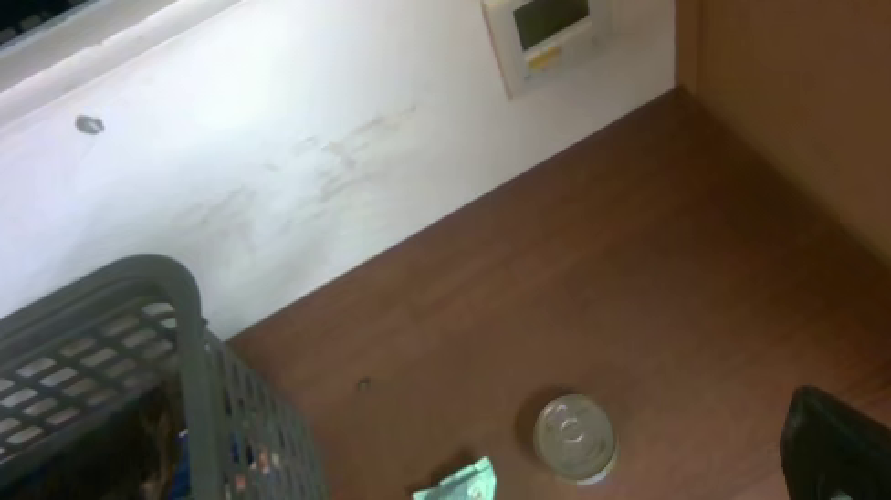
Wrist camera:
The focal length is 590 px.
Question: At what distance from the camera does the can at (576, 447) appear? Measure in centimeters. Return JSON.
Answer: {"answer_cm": 52.9}

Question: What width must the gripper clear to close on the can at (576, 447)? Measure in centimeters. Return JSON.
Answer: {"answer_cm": 7.7}

